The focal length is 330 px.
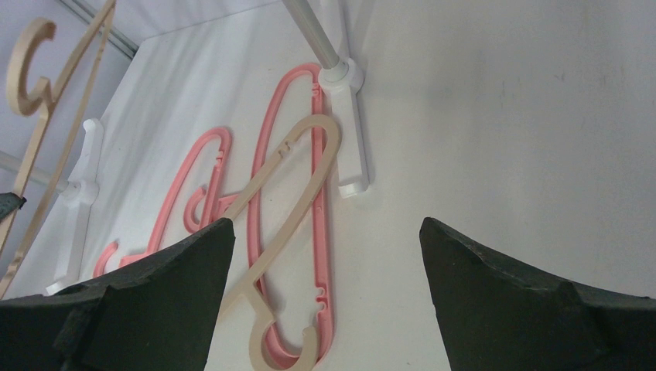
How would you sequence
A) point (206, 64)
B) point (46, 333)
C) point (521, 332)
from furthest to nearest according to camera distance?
point (206, 64) → point (521, 332) → point (46, 333)

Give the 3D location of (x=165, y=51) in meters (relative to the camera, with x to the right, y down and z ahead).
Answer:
(-0.369, -0.300, 0.741)

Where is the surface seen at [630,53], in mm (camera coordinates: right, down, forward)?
(289, -127, 319)

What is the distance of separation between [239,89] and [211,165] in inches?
5.69

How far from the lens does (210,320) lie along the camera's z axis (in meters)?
0.119

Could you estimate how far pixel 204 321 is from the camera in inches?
4.46

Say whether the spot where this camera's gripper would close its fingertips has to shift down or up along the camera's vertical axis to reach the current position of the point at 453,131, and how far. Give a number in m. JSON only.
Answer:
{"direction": "up", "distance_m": 0.076}

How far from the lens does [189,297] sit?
101mm

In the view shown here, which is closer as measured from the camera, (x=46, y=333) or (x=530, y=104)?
(x=46, y=333)

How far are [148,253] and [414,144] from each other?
39.1 cm

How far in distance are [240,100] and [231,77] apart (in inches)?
2.75

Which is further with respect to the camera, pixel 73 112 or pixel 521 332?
pixel 73 112

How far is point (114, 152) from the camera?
25.22 inches

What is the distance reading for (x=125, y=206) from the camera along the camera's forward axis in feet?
1.810

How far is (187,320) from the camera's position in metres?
0.100

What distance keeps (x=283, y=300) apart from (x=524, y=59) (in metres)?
0.373

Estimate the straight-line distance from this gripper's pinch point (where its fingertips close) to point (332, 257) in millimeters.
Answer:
217

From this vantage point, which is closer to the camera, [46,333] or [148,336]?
[46,333]

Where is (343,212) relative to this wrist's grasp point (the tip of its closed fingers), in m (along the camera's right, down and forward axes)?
(0.016, 0.013, 0.227)

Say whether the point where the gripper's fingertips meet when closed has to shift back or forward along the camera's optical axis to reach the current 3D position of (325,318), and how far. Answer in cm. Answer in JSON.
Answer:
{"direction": "forward", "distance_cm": 18.1}

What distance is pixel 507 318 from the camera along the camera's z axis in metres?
0.078

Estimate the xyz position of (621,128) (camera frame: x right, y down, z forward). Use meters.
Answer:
(0.260, -0.051, 0.295)

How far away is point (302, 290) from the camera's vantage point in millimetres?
356

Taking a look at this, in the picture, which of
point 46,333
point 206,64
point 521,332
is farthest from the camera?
point 206,64

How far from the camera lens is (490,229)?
305 millimetres

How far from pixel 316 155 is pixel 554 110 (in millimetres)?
260

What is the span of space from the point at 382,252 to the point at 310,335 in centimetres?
10.8
